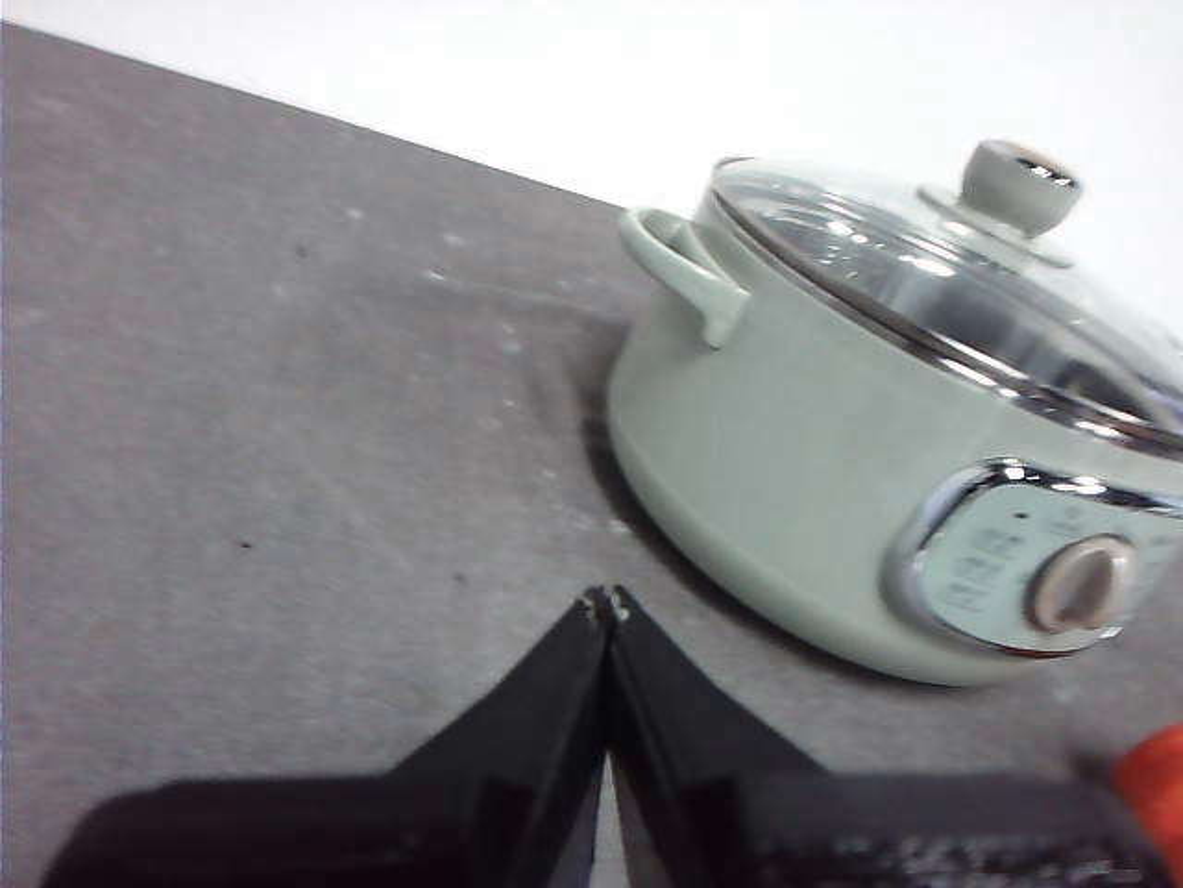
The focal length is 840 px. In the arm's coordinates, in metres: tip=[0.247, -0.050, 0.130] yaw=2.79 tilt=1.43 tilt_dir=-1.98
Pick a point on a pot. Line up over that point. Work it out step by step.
Pot: pixel (830, 463)
Where the gripper would land: below the image
Gap right in the image ≈ 0.096 m
Gap up in the image ≈ 0.153 m
Image right, in the arm's axes = (cos(yaw), sin(yaw)) = (cos(2.79), sin(2.79)) = (-0.939, 0.344)
Image up, in the arm's axes = (-sin(yaw), cos(yaw)) = (-0.344, -0.939)
Move = gap right * image right + gap up * image up = 0.096 * (-0.939, 0.344) + 0.153 * (-0.344, -0.939) = (-0.143, -0.111) m
Goal = tip + move = (0.247, -0.050) + (-0.143, -0.111) = (0.104, -0.161) m
Length of the move = sqrt((-0.143)^2 + (-0.111)^2) = 0.181 m
Already lined up (within 0.02 m)? 0.181 >= 0.02, so no
